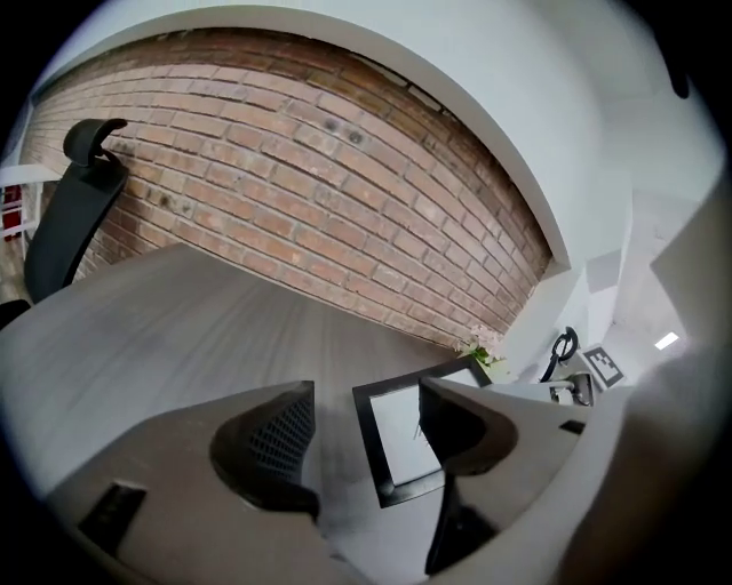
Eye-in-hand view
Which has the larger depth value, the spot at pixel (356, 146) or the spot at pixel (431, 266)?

The farther one is the spot at pixel (431, 266).

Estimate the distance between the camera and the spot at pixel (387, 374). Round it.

35 cm or so.

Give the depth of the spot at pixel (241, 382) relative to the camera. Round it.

Maybe 18 cm.

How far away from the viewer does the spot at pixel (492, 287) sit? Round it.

That's 63 cm.

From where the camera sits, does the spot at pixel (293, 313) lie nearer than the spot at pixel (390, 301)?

yep

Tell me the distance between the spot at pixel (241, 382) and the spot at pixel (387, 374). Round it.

My estimate is 27 cm.

